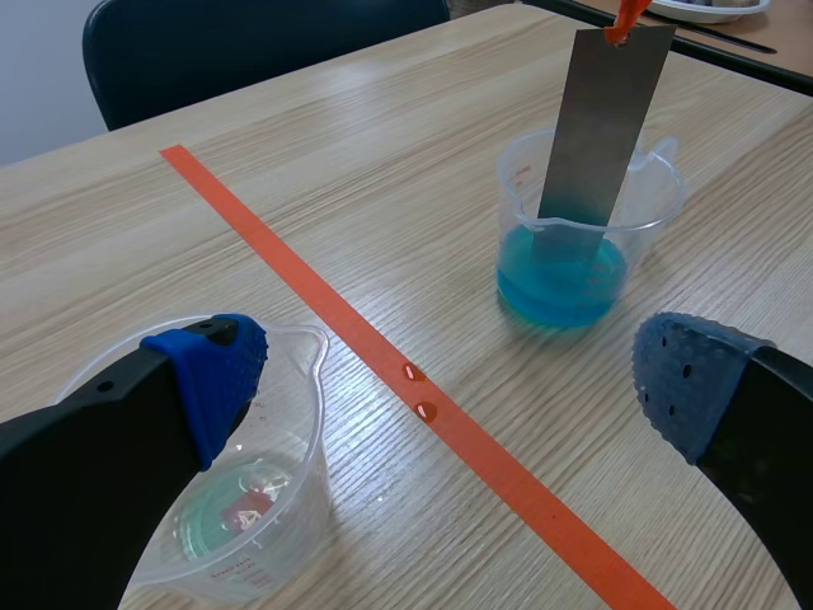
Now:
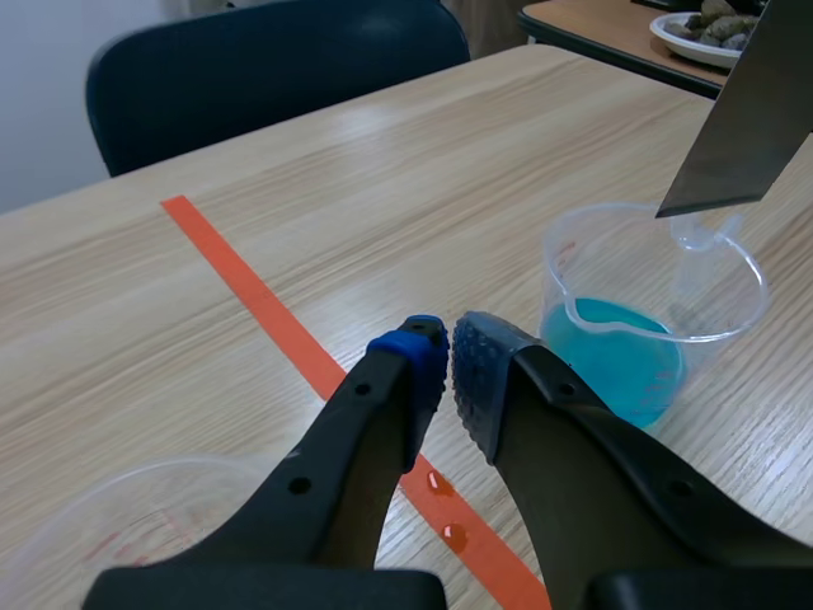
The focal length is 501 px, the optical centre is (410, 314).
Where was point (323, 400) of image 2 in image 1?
[313, 311]
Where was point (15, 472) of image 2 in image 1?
[49, 370]
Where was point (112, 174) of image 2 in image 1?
[110, 128]
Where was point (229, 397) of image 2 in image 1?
[230, 309]
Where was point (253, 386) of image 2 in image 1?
[251, 301]
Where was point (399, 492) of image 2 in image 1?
[379, 379]
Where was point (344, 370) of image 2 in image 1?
[331, 287]
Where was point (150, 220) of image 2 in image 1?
[150, 167]
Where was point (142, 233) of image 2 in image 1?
[144, 178]
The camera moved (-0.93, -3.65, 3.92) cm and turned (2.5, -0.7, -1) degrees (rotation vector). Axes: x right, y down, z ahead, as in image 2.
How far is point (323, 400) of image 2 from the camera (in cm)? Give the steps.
In image 1: (313, 311)
Lens distortion: small
Corrected for the turn = (313, 311) rotated by (-2.5, 0.7, 1) degrees = (319, 331)
Disparity in y = 331 − 400 = -69 px
Pixels from centre = 331 − 314 = 17 px
Depth = (focal length × move down − pixels from centre × move ahead) ÷ disparity = (501 × (-3.65) − 17 × 3.92) ÷ (-69) = (-1828.65 − 66.64) ÷ (-69) = -1895.29 ÷ (-69) = 27.5 cm
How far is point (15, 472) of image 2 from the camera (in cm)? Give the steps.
In image 1: (49, 370)
Lens distortion: small
Corrected for the turn = (49, 370) rotated by (-2.5, 0.7, 1) degrees = (55, 385)
Disparity in y = 385 − 472 = -87 px
Pixels from centre = 385 − 314 = 71 px
Depth = (focal length × move down − pixels from centre × move ahead) ÷ disparity = (501 × (-3.65) − 71 × 3.92) ÷ (-87) = (-1828.65 − 278.32) ÷ (-87) = -2106.97 ÷ (-87) = 24.2 cm
